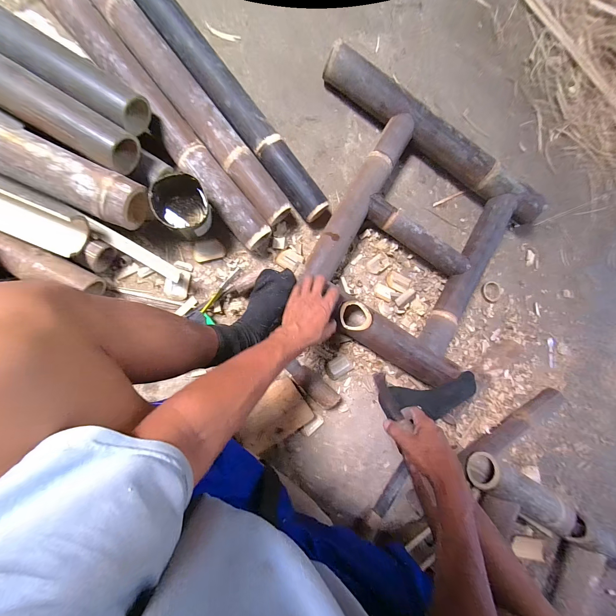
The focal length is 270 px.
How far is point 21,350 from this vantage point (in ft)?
0.622

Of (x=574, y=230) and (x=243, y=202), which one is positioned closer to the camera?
(x=243, y=202)

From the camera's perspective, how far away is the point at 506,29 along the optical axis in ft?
2.611

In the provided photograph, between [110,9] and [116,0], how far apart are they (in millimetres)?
19

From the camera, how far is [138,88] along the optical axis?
0.527 m

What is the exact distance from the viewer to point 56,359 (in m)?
0.211

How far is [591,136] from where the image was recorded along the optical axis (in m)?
0.818

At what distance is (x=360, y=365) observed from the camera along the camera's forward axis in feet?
2.224

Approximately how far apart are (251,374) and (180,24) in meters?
0.720

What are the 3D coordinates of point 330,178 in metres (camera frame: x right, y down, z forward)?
(0.058, -0.326, 0.681)

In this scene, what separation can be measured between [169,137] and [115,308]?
0.426 m

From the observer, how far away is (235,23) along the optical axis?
641 millimetres

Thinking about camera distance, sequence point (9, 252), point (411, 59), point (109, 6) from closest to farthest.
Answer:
point (9, 252), point (109, 6), point (411, 59)

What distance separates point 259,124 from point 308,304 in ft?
1.338

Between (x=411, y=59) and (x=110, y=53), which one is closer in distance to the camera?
(x=110, y=53)

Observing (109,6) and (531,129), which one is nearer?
(109,6)

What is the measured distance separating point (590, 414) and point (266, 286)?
102.0cm

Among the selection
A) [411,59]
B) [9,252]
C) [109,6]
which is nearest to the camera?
[9,252]

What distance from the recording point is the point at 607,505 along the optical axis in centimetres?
78.0

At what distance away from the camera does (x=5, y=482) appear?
0.549 ft

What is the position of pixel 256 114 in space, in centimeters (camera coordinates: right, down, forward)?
(-10.9, -41.4, 57.8)

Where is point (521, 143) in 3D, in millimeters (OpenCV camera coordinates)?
(625, -481, 789)

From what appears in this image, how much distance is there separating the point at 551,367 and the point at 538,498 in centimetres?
36.6
